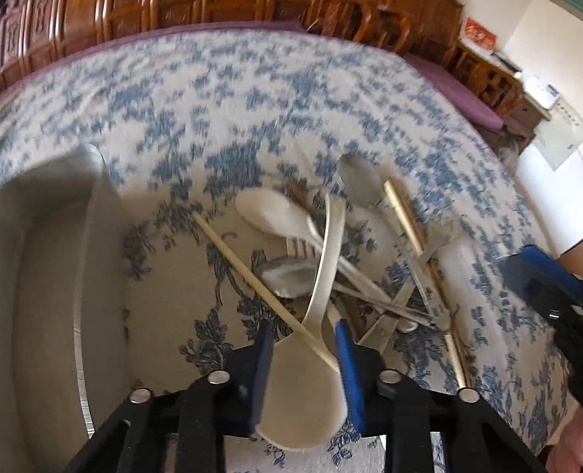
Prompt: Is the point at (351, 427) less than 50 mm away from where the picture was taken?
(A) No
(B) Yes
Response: (A)

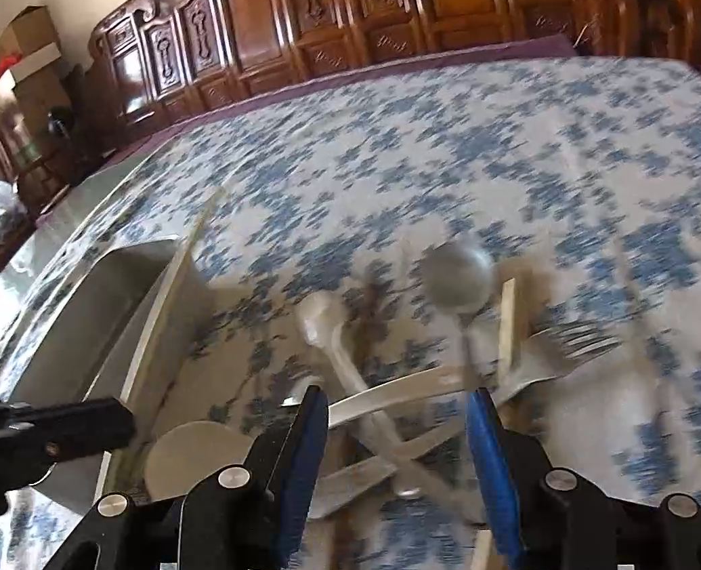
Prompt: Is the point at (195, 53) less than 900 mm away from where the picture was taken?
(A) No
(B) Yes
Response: (A)

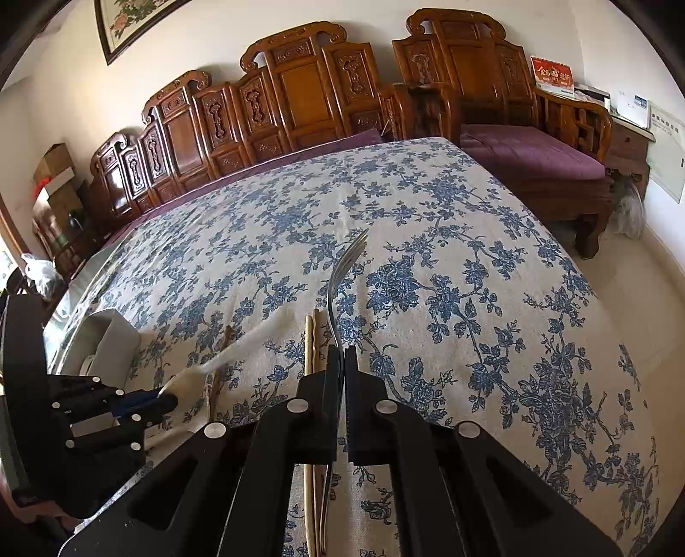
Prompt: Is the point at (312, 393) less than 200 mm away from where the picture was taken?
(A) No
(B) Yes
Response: (B)

